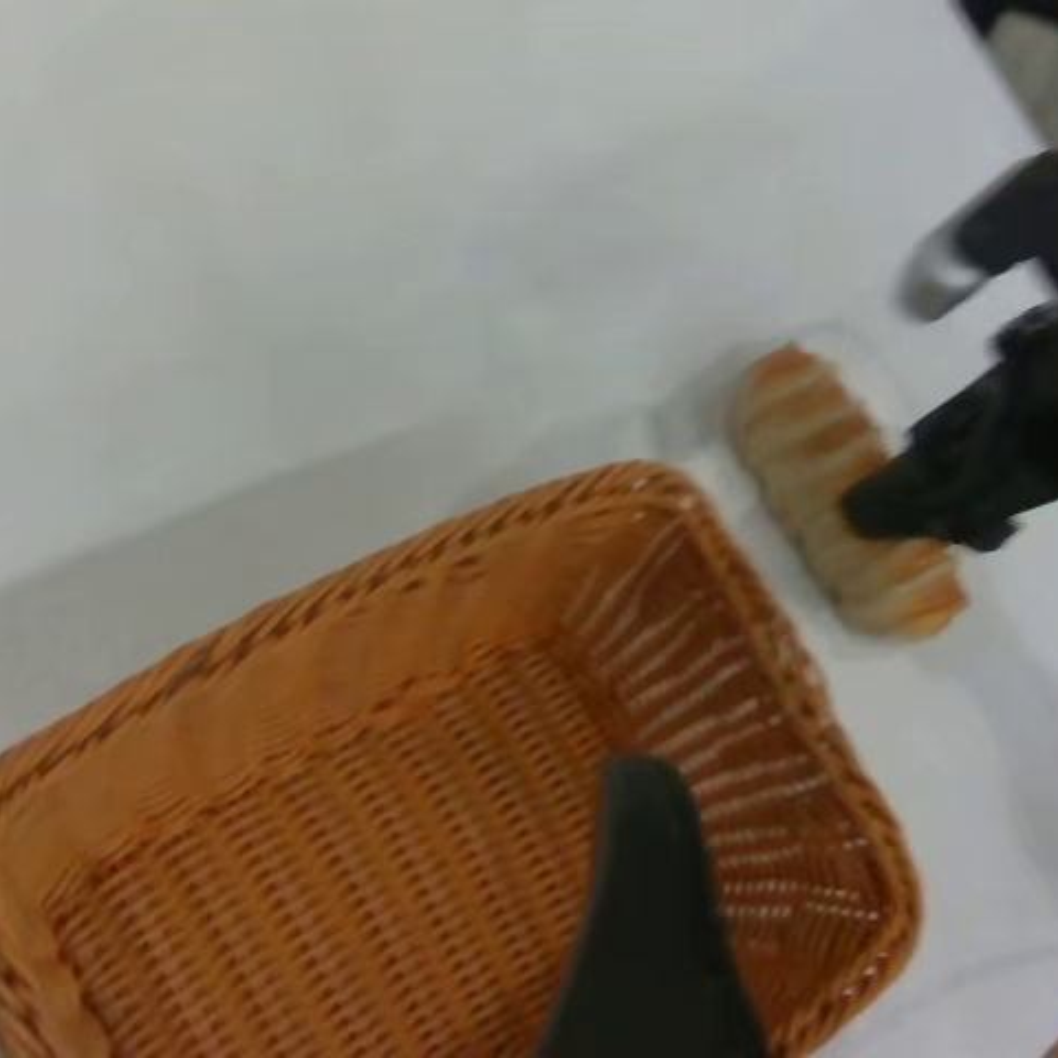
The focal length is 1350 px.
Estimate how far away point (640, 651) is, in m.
0.525
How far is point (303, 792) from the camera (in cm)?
48.4
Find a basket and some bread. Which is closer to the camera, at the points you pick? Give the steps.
Basket: pixel (309, 838), depth ≈ 47.9 cm
Bread: pixel (807, 439), depth ≈ 60.7 cm
Depths: 47.9 < 60.7
Answer: basket
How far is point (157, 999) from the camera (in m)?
0.441
